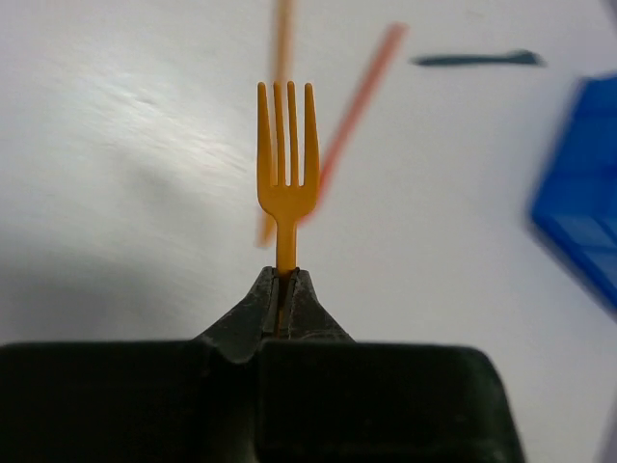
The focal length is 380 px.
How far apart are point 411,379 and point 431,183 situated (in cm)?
34.6

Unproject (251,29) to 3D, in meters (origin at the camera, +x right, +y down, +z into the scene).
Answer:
(-0.034, -0.138, 0.252)

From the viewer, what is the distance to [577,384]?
553 mm

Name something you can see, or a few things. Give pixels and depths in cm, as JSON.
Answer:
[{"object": "thin orange plastic fork", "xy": [287, 201], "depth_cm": 14.5}]

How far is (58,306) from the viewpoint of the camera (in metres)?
0.21

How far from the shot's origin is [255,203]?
268 millimetres

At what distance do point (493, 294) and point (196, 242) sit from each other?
33.9 centimetres

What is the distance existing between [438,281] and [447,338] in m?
0.07

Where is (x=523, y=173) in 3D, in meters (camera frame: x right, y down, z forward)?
(0.252, -0.070, 0.427)

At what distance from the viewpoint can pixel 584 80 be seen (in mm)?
471

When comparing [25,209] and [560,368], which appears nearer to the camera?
[25,209]

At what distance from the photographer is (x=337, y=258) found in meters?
0.31

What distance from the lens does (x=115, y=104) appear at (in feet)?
0.71

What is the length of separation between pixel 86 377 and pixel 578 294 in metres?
0.65

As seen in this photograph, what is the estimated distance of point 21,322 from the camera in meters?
0.21

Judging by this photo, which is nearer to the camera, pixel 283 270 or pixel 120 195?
pixel 283 270

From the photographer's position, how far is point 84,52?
207mm
